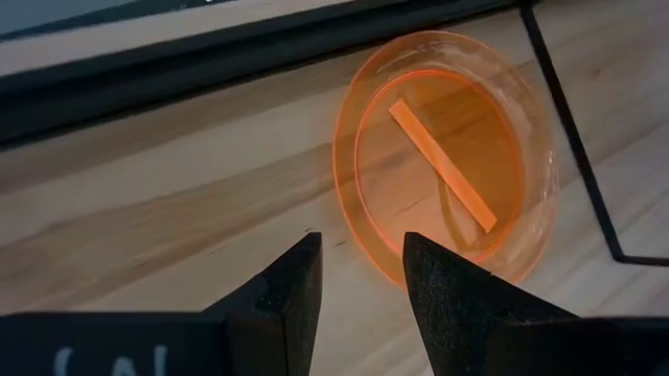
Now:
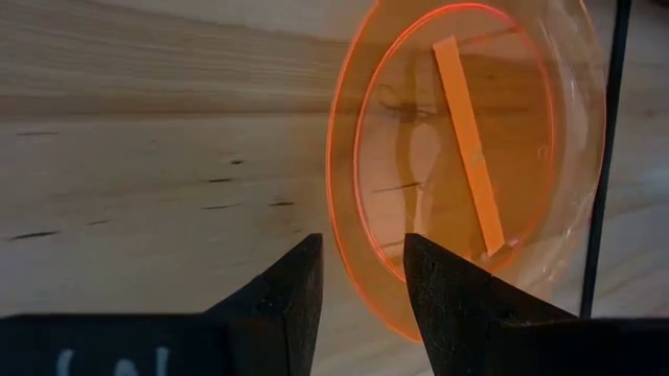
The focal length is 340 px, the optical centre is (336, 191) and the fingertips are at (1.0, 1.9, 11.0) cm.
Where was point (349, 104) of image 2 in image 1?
[348, 175]
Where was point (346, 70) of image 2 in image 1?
[335, 157]
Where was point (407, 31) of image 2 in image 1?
[365, 114]
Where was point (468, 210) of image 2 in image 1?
[459, 207]
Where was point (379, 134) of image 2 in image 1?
[377, 183]
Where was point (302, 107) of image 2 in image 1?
[321, 189]
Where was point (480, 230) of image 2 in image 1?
[473, 218]
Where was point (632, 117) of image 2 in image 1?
[579, 81]
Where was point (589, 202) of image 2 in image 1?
[552, 167]
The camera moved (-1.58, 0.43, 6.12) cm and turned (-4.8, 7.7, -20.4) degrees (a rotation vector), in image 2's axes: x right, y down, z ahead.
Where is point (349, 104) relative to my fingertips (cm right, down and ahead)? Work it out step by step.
In image 1: (348, 175)
Lens distortion: small
With the camera's turn undone = (348, 175) rotated by (4.8, -7.7, 20.4) degrees = (313, 144)
Parallax in y = 144 - 104 = 40 px
Pixels from centre = 144 - 191 = -47 px
Depth = (focal length * move down - pixels from centre * move ahead) / parallax = (340 * 0.43 - (-47) * 6.12) / 40 = (146.2 - (-287.64)) / 40 = 433.84 / 40 = 10.8 cm
Right of the camera = (x - centre x) * depth / focal length = (349 - 336) * 10.8 / 340 = 0.4 cm
Down from the camera = (y - centre y) * depth / focal length = (104 - 191) * 10.8 / 340 = -2.8 cm
From the fingertips = (right, down, depth) - fingertips = (0.4, -2.8, 10.8) - (1.0, 1.9, 11.0) = (-0.6, -4.7, -0.2) cm
Would the fingertips close on that exact spot? no
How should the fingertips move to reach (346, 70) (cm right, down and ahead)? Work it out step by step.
In image 1: (335, 157)
Lens distortion: small
With the camera's turn undone = (335, 157) rotated by (4.8, -7.7, 20.4) degrees = (307, 122)
Parallax in y = 122 - 70 = 52 px
Pixels from centre = 122 - 191 = -69 px
Depth = (focal length * move down - pixels from centre * move ahead) / parallax = (340 * 0.43 - (-69) * 6.12) / 52 = (146.2 - (-422.28)) / 52 = 568.48 / 52 = 10.9 cm
Right of the camera = (x - centre x) * depth / focal length = (346 - 336) * 10.9 / 340 = 0.3 cm
Down from the camera = (y - centre y) * depth / focal length = (70 - 191) * 10.9 / 340 = -3.9 cm
From the fingertips = (right, down, depth) - fingertips = (0.3, -3.9, 10.9) - (1.0, 1.9, 11.0) = (-0.7, -5.8, -0.1) cm
Would the fingertips close on that exact spot? no
